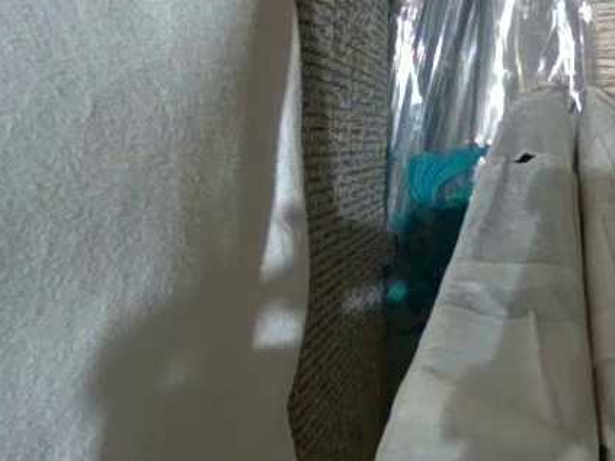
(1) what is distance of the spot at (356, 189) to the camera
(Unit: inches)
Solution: 14 in
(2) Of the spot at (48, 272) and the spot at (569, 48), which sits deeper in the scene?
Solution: the spot at (569, 48)
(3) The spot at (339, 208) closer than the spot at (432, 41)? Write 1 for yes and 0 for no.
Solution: 1
